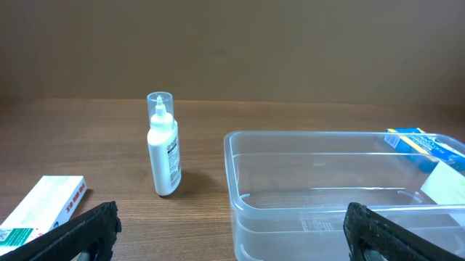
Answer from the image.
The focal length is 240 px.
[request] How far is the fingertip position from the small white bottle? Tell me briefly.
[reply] 0.210 m away.
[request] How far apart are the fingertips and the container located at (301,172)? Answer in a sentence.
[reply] I estimate 0.263 m.
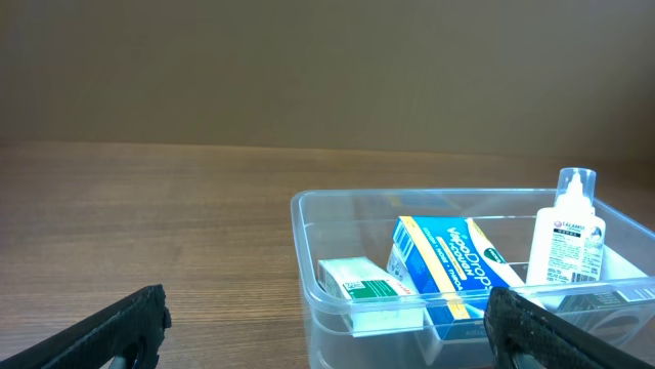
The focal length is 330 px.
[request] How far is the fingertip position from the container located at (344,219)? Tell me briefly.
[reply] 0.220 m away.
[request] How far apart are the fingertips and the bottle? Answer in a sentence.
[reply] I estimate 0.310 m.
